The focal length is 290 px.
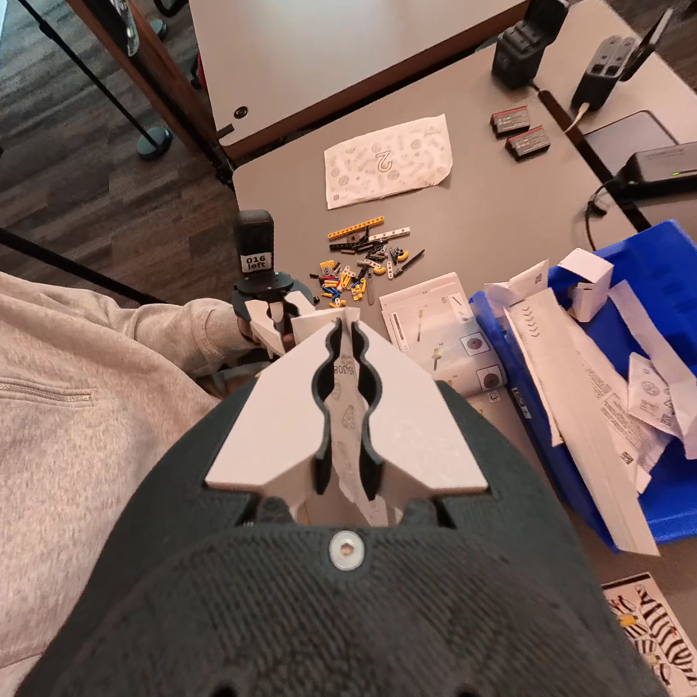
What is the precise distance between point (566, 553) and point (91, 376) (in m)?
0.467

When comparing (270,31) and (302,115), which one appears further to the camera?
(270,31)

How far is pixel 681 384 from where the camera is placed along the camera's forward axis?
1.087 feet

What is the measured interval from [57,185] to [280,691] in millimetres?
3007

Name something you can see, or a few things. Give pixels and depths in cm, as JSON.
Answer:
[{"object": "grey table", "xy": [509, 233], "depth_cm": 46.1}, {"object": "sticker sheet", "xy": [659, 633], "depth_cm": 31.2}, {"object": "open instruction booklet", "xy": [433, 331], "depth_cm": 44.4}, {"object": "blue bin", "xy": [664, 287], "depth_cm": 34.2}]

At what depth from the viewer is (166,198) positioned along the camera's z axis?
1.700m

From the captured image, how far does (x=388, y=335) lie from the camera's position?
0.466 meters

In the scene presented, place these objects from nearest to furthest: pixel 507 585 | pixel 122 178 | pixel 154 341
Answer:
1. pixel 507 585
2. pixel 154 341
3. pixel 122 178

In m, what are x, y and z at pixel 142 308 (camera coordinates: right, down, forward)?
(-0.336, -0.065, 0.477)

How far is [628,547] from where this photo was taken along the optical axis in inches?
9.27

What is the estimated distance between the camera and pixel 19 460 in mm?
264

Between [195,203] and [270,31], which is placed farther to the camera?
[195,203]

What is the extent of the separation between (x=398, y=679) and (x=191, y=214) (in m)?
1.970

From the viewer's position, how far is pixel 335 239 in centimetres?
53.3

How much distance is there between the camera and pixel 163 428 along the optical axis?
1.256ft

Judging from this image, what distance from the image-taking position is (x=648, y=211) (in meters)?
0.421

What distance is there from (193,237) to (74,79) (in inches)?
84.08

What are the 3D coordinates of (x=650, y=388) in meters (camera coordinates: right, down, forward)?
(0.352, 0.047, 0.341)
